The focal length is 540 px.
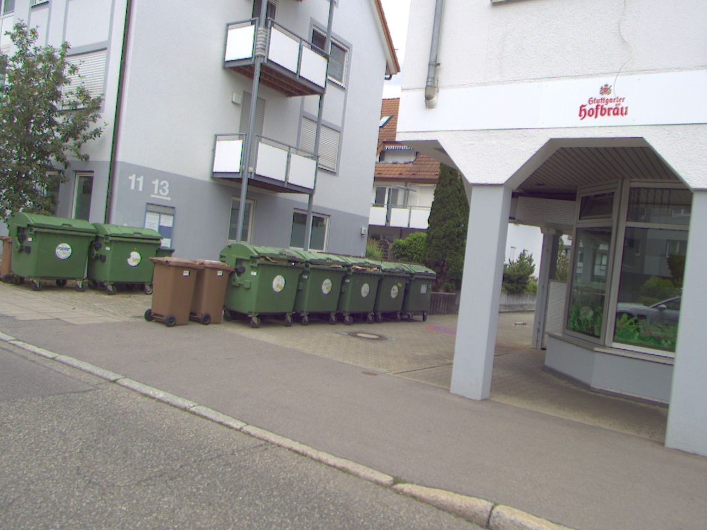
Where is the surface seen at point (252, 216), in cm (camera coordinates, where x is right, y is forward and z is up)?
(-295, 1634, 138)

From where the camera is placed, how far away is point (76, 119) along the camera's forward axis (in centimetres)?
1257

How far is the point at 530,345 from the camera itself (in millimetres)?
12375

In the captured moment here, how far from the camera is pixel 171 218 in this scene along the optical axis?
1408 centimetres

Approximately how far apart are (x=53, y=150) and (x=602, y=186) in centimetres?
1125

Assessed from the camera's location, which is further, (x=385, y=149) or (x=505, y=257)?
(x=385, y=149)

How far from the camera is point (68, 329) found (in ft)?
26.6

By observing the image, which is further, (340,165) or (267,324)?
(340,165)

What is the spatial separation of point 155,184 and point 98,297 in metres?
3.24

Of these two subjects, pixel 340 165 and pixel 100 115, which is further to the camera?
pixel 340 165

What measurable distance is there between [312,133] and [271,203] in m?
2.87

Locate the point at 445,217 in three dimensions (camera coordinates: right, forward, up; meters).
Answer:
(3.25, 18.89, 1.59)

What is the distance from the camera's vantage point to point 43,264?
36.8 feet

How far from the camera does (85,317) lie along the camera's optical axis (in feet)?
30.2

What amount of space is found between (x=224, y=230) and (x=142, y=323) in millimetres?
6604

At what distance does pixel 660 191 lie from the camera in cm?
775

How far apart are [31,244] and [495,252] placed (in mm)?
9265

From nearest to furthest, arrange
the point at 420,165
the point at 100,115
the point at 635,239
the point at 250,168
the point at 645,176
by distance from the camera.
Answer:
the point at 645,176
the point at 635,239
the point at 100,115
the point at 250,168
the point at 420,165

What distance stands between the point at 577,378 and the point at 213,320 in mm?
6139

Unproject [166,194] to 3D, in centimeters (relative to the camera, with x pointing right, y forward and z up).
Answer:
(-459, 1393, 168)

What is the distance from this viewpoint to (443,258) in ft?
62.6

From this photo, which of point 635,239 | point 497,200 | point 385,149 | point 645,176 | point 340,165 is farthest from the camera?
point 385,149

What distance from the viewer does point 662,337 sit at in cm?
736
